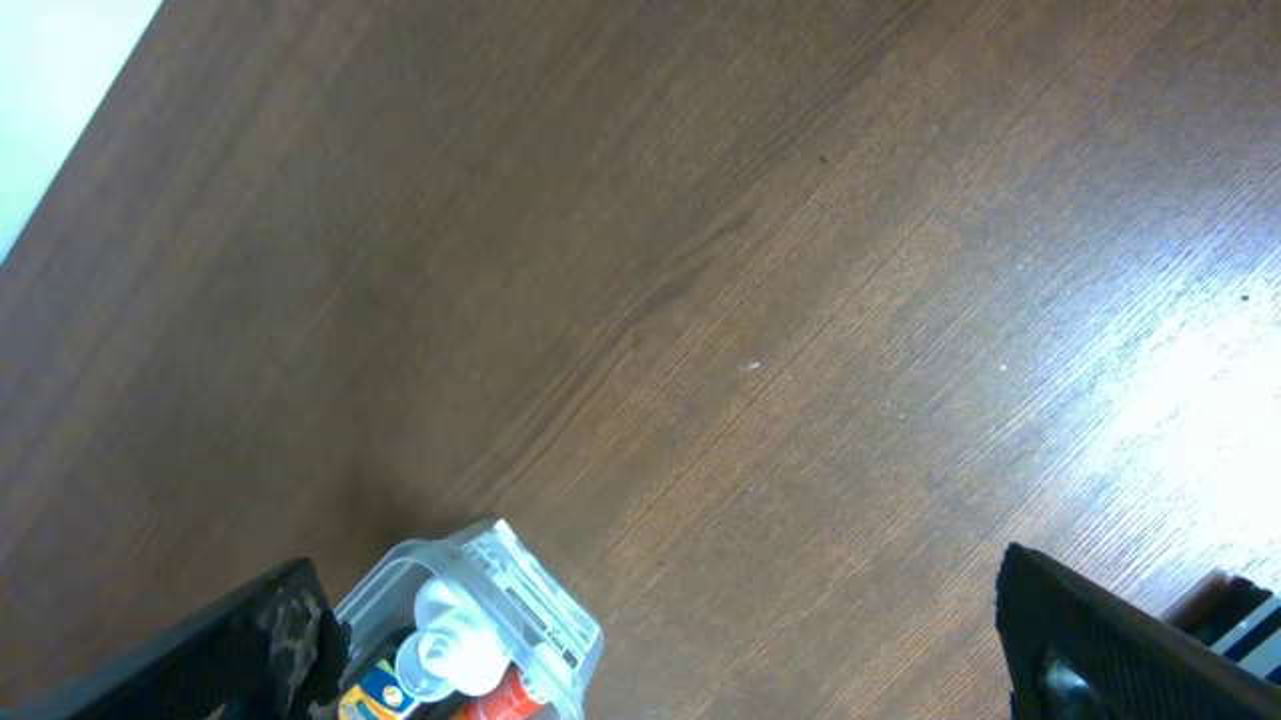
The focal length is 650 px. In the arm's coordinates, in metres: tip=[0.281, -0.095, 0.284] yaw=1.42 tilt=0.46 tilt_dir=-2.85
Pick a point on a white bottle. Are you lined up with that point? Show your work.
White bottle: at (451, 659)
Spot straight below the gripper: (739, 409)
Gap right in the image ≈ -0.150 m
Gap up in the image ≈ -0.133 m
Image right, in the arm's axes = (cos(yaw), sin(yaw)) = (cos(1.42), sin(1.42)) = (0.150, 0.989)
Image up, in the arm's axes = (-sin(yaw), cos(yaw)) = (-0.989, 0.150)
Move = gap right · image right + gap up · image up = -0.150 · (0.150, 0.989) + (-0.133) · (-0.989, 0.150) = (0.109, -0.168) m
New position = tip + move = (0.281, -0.095) + (0.109, -0.168) = (0.390, -0.263) m
Distance to move = √(0.109² + (-0.168)²) = 0.200 m
Lined up (within 0.02 m)? 0.200 ≥ 0.02, so no
